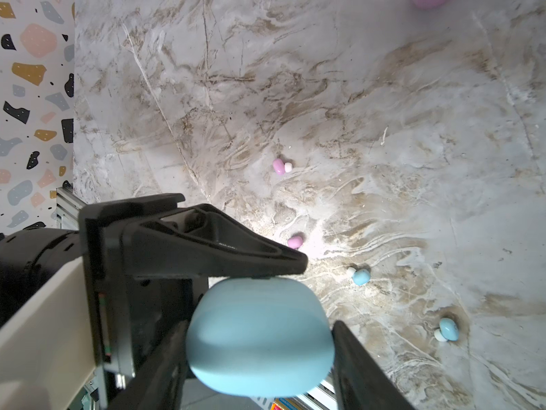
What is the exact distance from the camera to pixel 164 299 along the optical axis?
124mm

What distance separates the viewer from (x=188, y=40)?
0.341 metres

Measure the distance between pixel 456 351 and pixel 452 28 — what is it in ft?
1.039

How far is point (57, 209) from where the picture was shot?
58.5 cm

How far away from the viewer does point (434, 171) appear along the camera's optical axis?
0.250m

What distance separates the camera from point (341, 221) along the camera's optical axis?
0.297 meters

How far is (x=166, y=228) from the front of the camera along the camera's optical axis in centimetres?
10.6

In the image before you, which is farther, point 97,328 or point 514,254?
point 514,254

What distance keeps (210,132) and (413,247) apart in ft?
1.017

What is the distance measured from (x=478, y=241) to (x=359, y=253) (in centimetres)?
11.5

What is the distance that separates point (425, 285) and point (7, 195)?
2.694 ft

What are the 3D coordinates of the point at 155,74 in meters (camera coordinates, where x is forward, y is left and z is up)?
(0.377, 0.201, 0.207)

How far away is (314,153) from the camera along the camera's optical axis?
296mm

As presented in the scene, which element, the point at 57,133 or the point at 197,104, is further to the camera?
the point at 57,133

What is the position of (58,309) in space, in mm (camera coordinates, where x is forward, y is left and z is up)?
(86, 85, -39)

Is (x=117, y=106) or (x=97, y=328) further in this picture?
(x=117, y=106)

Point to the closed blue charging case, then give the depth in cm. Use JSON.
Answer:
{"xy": [257, 358], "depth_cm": 8.7}

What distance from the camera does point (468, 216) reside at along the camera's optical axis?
0.246 metres
